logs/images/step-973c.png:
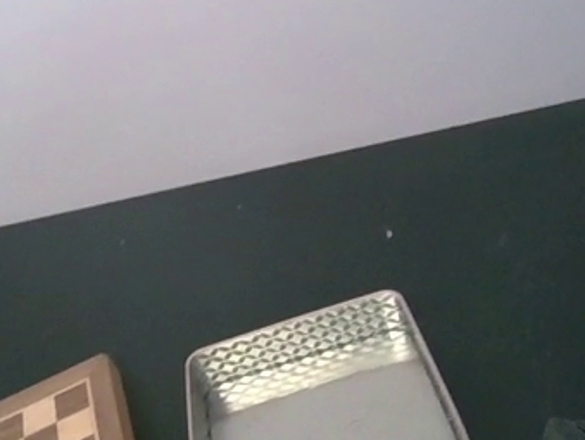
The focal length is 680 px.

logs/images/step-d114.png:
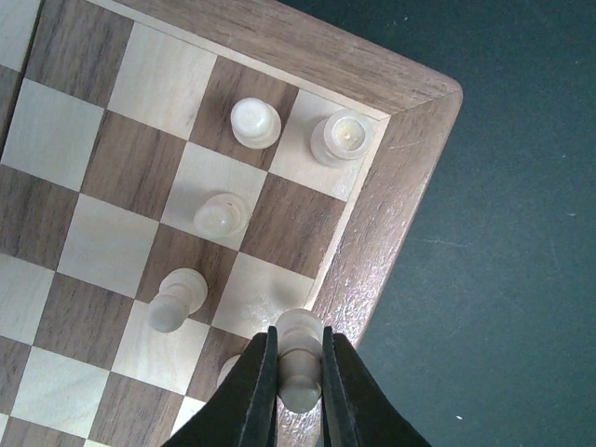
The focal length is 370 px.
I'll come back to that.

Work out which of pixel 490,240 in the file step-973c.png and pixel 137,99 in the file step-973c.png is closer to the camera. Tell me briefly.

Closer: pixel 490,240 in the file step-973c.png

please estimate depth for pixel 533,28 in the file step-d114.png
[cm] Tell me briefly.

Somewhere near 14.7 cm.

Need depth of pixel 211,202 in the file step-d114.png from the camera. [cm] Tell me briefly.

About 11.6 cm from the camera.

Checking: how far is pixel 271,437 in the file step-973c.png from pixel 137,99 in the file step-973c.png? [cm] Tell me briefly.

42.8 cm

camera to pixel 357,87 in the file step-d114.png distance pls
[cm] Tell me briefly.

Close to 12.5 cm.

